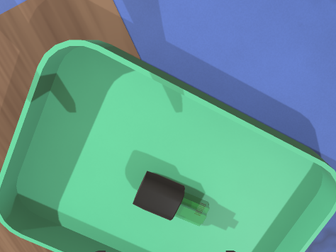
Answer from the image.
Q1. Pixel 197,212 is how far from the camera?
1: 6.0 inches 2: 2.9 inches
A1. 1: 6.0 inches

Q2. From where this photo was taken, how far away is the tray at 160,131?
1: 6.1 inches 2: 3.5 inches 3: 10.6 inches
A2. 1: 6.1 inches

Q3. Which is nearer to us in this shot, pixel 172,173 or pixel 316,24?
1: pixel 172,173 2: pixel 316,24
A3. 2: pixel 316,24

